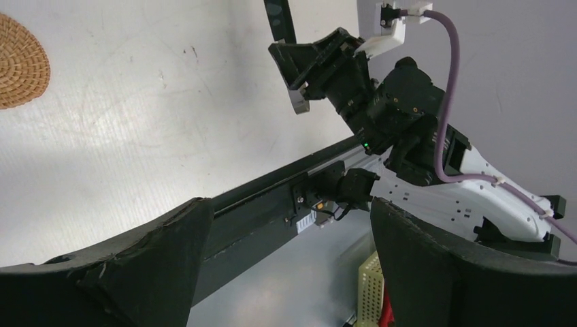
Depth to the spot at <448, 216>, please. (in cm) 49.1 centimetres
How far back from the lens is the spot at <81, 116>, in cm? 35.3 centimetres
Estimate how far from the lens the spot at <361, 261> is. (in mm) 903 millimetres
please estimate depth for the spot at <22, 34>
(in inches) 12.1 inches
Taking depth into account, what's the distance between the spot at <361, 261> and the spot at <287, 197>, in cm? 41.5 centimetres
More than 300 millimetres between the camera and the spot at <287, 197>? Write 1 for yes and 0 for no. 1
